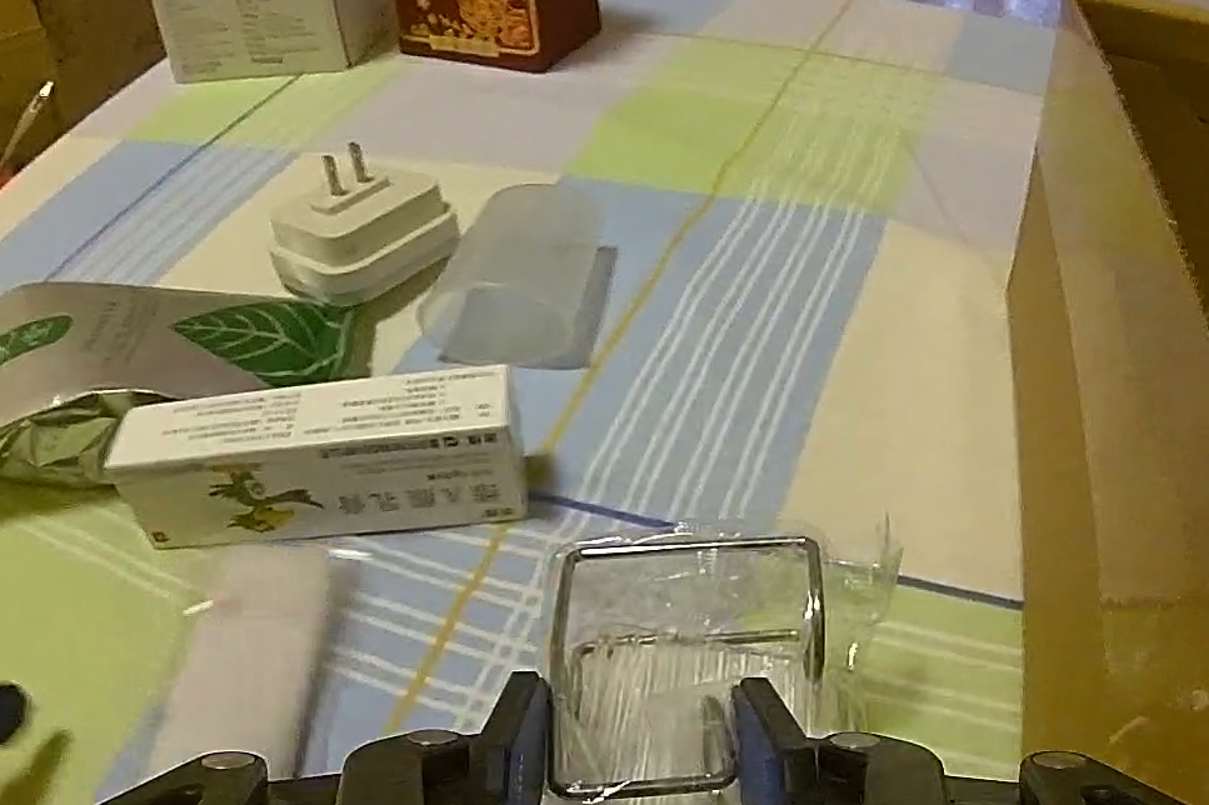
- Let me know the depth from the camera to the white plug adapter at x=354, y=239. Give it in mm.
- 325 mm
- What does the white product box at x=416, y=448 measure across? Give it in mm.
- 44 mm
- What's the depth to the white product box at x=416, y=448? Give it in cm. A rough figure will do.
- 25 cm
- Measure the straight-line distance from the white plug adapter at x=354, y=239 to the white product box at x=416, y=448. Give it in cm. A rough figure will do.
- 12 cm
